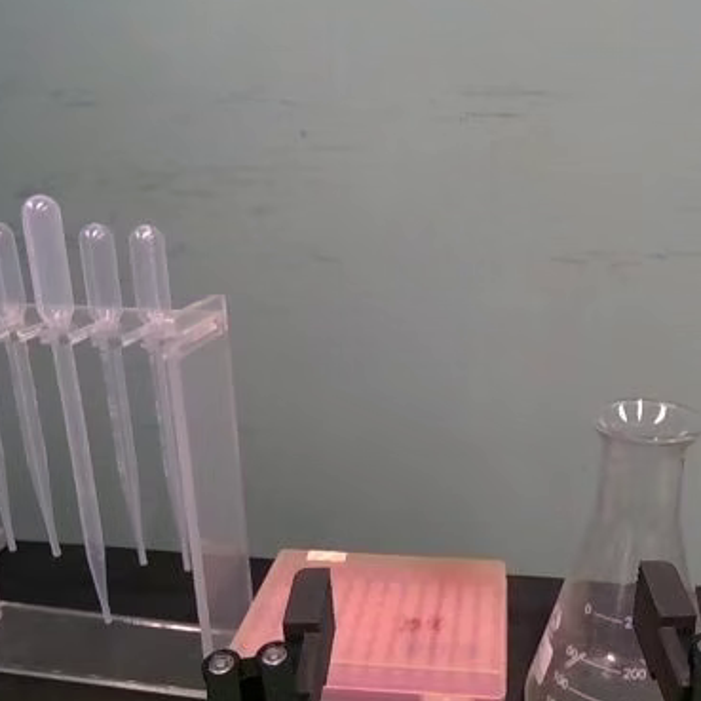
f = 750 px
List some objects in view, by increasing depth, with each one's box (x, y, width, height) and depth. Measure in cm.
clear plastic pipette: [129, 224, 61, 346]; 29.5 cm
clear plastic pipette: [23, 196, 87, 427]; 29.9 cm
clear plastic pipette: [80, 224, 68, 340]; 30.4 cm

